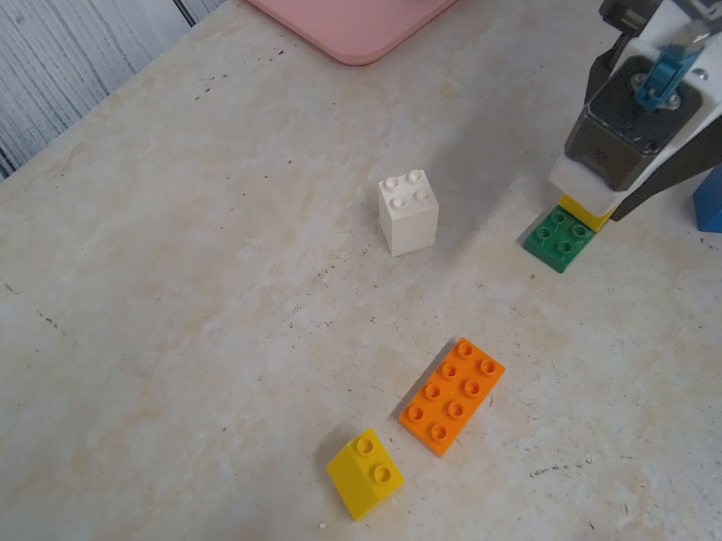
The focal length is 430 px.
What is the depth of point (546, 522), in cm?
22.6
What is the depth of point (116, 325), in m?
0.299
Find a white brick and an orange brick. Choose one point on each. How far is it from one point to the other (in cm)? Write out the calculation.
White brick: pixel (410, 204), depth ≈ 27.2 cm
Orange brick: pixel (458, 386), depth ≈ 25.0 cm
Offset across the image ≈ 10.7 cm
Depth offset = 27.2 − 25.0 = 2.2 cm
Distance = √(offset across the image² + depth offset²) = √(10.7² + 2.2²) = 10.9 cm
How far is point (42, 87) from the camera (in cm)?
37.7
